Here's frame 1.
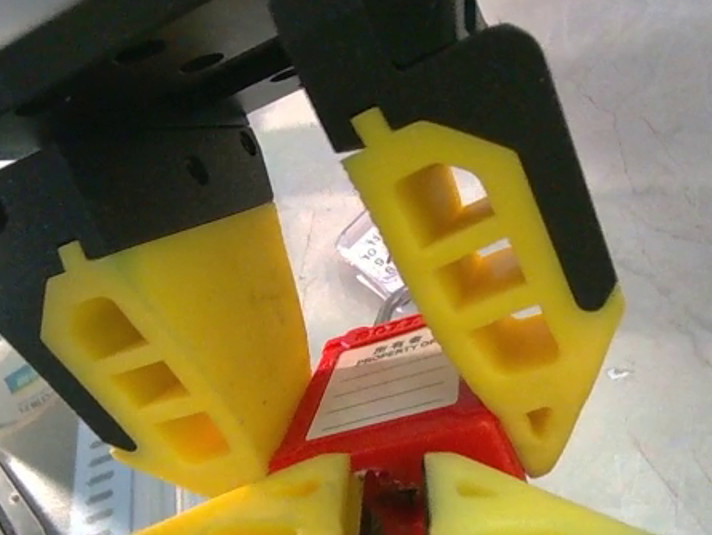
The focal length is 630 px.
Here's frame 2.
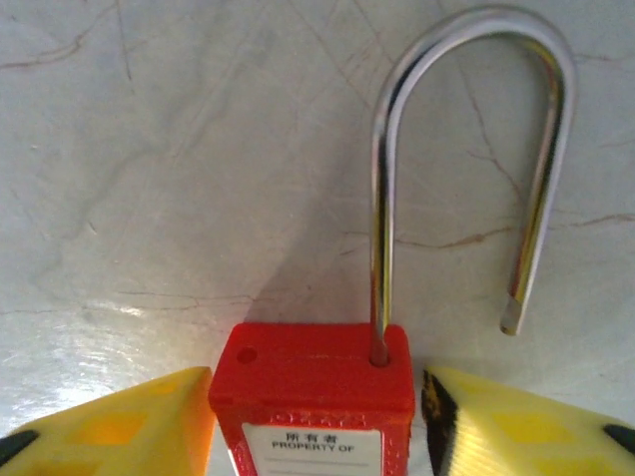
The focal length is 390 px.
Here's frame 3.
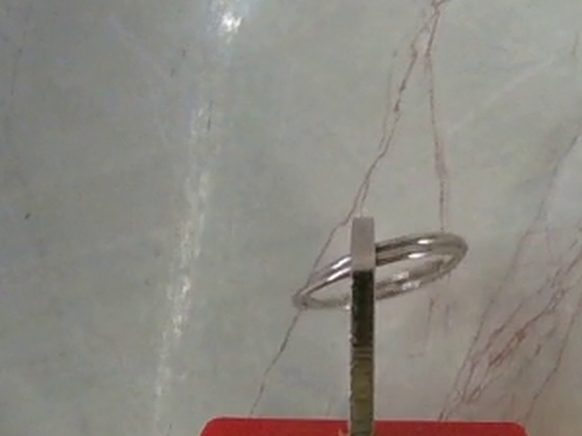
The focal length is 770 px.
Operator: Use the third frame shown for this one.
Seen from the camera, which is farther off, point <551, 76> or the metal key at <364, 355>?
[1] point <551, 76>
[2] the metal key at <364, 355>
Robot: [1] point <551, 76>
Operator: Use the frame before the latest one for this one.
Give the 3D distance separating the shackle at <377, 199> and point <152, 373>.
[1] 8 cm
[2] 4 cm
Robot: [1] 8 cm
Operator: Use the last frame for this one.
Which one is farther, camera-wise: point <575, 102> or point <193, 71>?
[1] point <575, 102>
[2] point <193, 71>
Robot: [2] point <193, 71>
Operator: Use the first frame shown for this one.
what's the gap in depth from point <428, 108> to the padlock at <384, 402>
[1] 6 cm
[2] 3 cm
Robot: [2] 3 cm
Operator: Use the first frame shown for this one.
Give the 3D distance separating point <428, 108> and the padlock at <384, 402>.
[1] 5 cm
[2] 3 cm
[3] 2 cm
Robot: [1] 5 cm
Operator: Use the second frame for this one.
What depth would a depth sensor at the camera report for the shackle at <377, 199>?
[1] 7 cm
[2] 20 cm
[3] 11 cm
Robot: [1] 7 cm
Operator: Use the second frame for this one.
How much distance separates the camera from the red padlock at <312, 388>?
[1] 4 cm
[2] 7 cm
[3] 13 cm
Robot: [2] 7 cm
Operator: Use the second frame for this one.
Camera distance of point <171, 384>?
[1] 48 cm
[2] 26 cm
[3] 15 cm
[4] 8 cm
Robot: [4] 8 cm
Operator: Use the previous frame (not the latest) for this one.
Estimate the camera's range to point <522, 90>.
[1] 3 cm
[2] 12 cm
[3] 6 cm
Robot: [3] 6 cm
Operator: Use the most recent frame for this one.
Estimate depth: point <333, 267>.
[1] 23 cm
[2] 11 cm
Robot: [2] 11 cm
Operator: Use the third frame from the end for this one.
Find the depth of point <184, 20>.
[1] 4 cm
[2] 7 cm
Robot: [2] 7 cm
